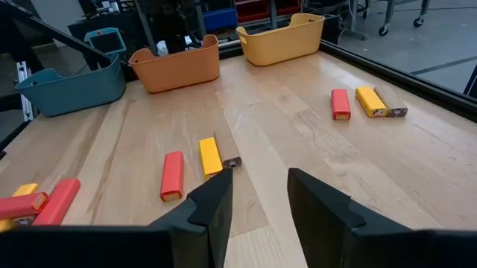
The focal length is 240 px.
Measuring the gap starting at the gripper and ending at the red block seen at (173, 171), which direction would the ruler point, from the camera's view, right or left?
left
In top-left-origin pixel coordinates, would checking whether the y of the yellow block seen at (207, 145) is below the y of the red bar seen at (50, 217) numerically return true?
yes
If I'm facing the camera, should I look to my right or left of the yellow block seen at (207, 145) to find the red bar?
right
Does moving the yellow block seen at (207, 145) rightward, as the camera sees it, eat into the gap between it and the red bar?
no
